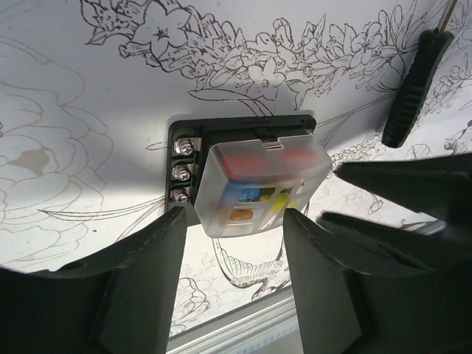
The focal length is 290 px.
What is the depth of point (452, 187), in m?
0.153
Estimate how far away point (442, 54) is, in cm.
16.5
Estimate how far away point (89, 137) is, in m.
0.120
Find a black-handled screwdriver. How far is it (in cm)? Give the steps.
Location: (435, 40)
Endpoints: (410, 68), (432, 78)
Apparent size = sqrt((432 - 410)^2 + (78 - 68)^2) = 24 px
True size: about 1.4 cm
Depth = focal length * true size / apparent size = 290 * 1.4 / 24 = 16.9 cm
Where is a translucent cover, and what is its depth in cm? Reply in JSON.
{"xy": [253, 178], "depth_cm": 12.5}
